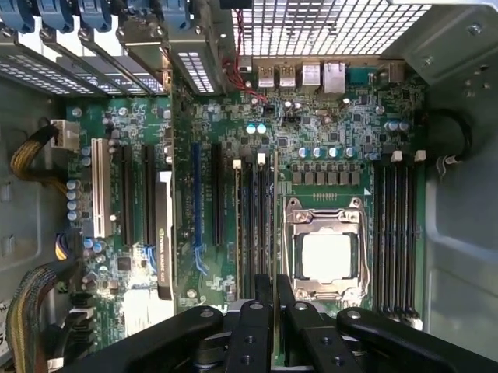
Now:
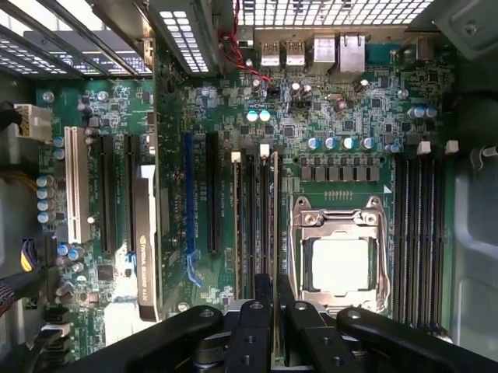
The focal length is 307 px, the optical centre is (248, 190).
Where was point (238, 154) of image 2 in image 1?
[239, 161]
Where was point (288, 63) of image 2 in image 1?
[281, 84]
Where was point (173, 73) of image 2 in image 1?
[185, 95]
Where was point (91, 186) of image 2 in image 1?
[112, 189]
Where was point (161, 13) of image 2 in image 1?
[179, 54]
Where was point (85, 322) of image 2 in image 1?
[107, 306]
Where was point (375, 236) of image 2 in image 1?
[356, 232]
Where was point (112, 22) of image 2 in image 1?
[138, 58]
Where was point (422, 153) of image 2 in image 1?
[395, 161]
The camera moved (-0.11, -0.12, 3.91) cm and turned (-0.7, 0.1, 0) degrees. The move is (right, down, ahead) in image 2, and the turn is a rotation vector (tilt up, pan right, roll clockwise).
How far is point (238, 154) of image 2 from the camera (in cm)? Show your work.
In image 1: (239, 161)
Lens distortion: small
With the camera's turn undone = (239, 161) rotated by (0.7, -0.1, 0) degrees = (238, 157)
Shift in y = 157 - 154 = 3 px, too small to triangulate
Depth ≈ 21.5 cm
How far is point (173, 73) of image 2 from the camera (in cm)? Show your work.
In image 1: (185, 95)
Lens distortion: small
With the camera's turn undone = (185, 95) rotated by (0.7, -0.1, 0) degrees = (184, 91)
Shift in y = 91 - 73 = 18 px
Pixels from centre = 91 - 190 = -99 px
Depth = (focal length · move down - pixels from centre · move ahead) / shift = (307 · (-0.12) - (-99) · 3.91) / 18 = (-36.84 - (-387.09)) / 18 = 350.25 / 18 = 19.5 cm
